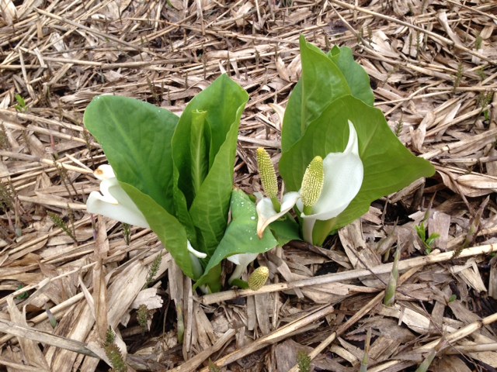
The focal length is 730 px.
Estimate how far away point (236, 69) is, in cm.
127.9
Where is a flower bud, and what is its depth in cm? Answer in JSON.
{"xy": [313, 182], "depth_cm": 75.8}
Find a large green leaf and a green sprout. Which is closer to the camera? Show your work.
Large green leaf: at (214, 157), depth ~ 76.8 cm
Green sprout: at (426, 239), depth ~ 97.8 cm
Depths: 76.8 < 97.8
Closer: large green leaf
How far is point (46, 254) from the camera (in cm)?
99.3
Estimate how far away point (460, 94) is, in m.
1.208
